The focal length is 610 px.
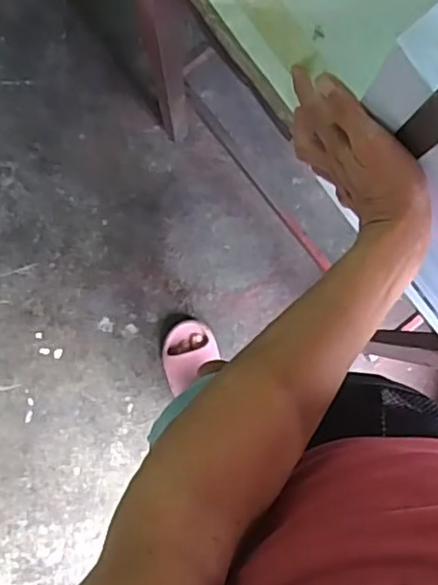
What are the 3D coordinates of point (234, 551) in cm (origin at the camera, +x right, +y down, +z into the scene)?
(1.0, 14.4, 32.3)

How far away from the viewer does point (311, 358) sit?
14.47 inches

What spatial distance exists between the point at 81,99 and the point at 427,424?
1.149 m

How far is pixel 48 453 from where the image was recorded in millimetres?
1405

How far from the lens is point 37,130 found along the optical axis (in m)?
1.427

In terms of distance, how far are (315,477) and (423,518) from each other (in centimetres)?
8.5

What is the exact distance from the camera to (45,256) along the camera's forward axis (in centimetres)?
142.8

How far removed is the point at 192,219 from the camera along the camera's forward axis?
1.413 metres

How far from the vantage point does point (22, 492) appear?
55.20 inches

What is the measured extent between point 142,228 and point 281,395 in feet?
3.612

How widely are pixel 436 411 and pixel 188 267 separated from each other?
0.985 m

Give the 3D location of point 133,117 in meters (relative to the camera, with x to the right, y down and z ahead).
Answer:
(-0.168, -0.361, 1.401)

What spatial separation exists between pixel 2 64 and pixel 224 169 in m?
0.506

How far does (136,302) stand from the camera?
141.3cm

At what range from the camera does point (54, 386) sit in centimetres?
141.1

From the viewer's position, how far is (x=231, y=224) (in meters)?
1.420

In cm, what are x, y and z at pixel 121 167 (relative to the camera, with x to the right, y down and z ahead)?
(-19.6, -25.9, 141.2)
